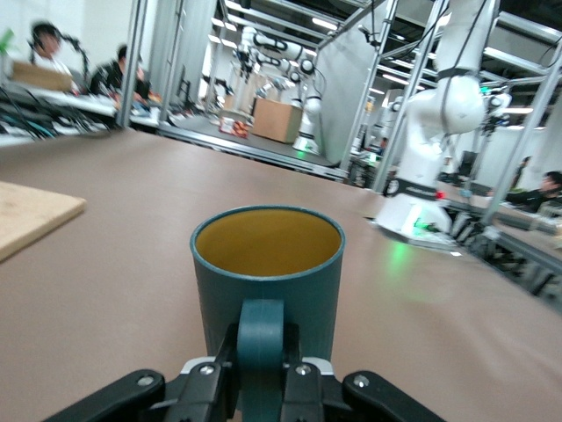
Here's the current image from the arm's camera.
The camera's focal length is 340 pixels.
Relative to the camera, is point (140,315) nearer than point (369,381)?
No

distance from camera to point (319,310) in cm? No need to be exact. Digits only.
15

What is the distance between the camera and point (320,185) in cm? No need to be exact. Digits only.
140

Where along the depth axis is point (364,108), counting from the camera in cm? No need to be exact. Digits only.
218

